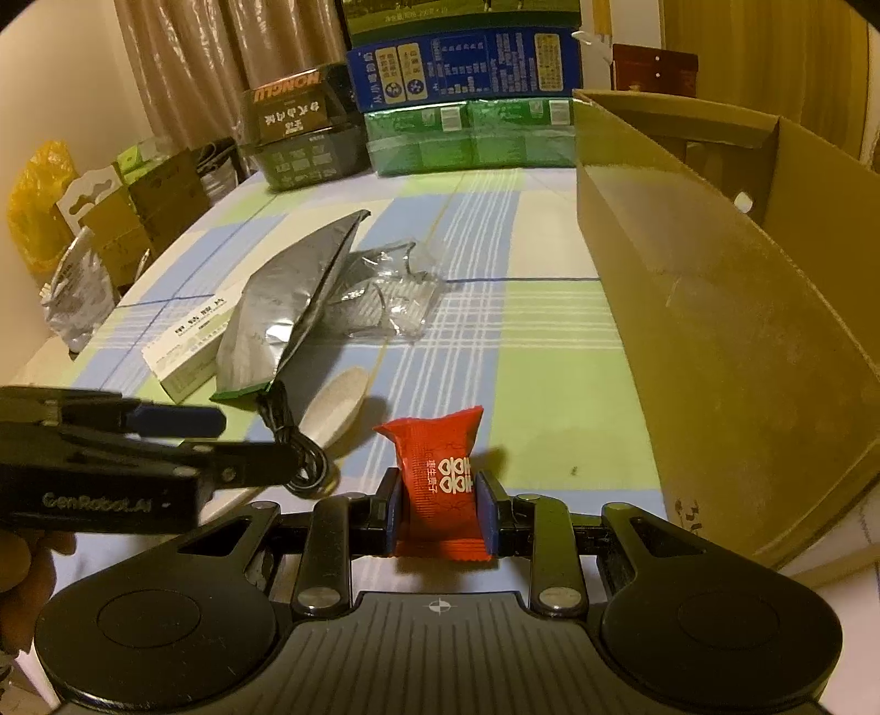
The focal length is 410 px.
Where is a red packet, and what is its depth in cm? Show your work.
Location: (441, 527)
Edge pixels: (429, 419), (436, 557)
Size in pixels = √((436 − 429)² + (557 − 419)²) = 138 px
Actual size ≈ 4.4 cm
Distance from the camera = focal length × actual size / size in pixels = 410 × 4.4 / 138 = 13.1 cm
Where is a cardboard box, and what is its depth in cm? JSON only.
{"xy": [747, 324], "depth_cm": 8.5}
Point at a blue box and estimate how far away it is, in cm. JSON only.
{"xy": [460, 65], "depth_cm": 37.1}
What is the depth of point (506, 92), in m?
0.387
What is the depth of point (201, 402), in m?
0.257
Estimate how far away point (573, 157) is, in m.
0.425
